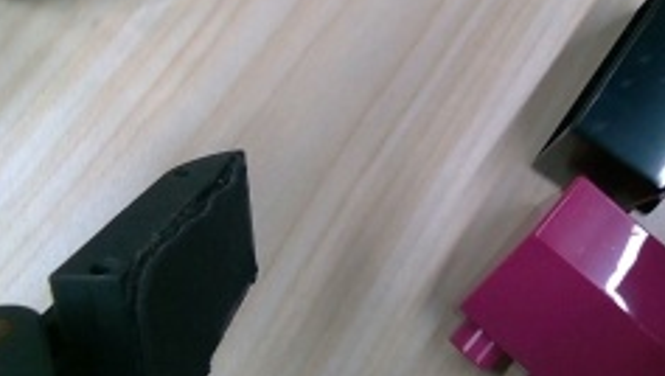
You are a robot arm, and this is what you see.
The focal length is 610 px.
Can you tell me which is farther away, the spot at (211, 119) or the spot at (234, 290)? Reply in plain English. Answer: The more distant is the spot at (211, 119).
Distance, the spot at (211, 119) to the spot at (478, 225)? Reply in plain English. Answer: Just about 6.3 cm.
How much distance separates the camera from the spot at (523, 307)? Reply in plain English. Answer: Depth: 10.3 cm.
